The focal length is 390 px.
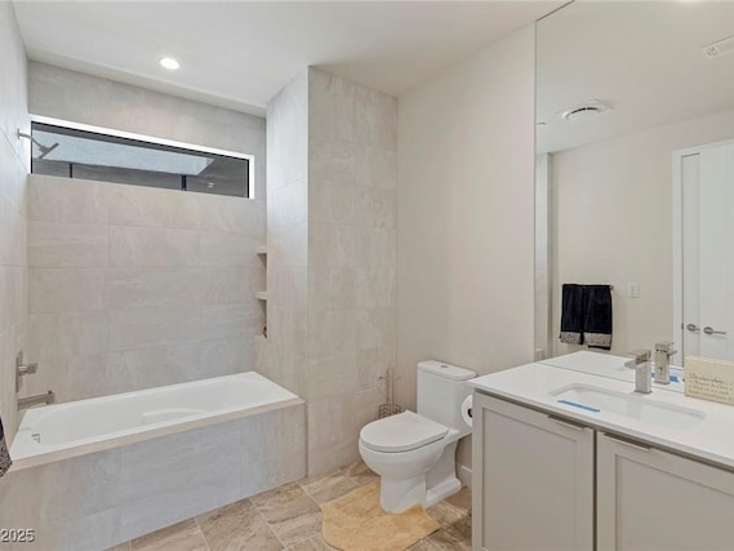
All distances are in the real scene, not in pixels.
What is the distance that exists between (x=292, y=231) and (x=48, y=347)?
1.71m

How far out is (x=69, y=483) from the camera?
1834 mm

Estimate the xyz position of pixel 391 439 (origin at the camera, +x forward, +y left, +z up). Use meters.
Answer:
(2.10, -0.13, -0.89)

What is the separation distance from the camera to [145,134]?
112 inches

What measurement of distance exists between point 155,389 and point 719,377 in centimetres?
318

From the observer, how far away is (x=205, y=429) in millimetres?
2191

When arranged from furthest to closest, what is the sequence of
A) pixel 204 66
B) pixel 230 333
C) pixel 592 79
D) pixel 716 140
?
pixel 230 333, pixel 204 66, pixel 592 79, pixel 716 140

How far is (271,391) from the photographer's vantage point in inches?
111

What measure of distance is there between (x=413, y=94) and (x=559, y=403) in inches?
88.9

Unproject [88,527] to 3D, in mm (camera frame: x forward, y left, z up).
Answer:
(1868, 1321, -1194)

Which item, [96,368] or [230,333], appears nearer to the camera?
[96,368]

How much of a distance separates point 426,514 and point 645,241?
5.69ft

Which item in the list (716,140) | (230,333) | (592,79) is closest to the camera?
(716,140)

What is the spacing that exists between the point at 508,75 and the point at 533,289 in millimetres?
1181

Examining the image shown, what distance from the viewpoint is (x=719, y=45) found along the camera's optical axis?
4.70 feet

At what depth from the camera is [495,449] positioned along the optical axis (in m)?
1.56

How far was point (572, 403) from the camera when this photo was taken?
4.64 ft

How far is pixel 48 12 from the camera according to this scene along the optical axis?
6.55ft

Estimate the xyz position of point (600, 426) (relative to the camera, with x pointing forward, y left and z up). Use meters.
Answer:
(1.24, -0.75, -0.49)

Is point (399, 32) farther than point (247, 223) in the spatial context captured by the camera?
No

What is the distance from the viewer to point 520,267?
207 cm

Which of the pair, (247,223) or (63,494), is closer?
(63,494)

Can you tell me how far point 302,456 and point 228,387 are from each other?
2.85 ft
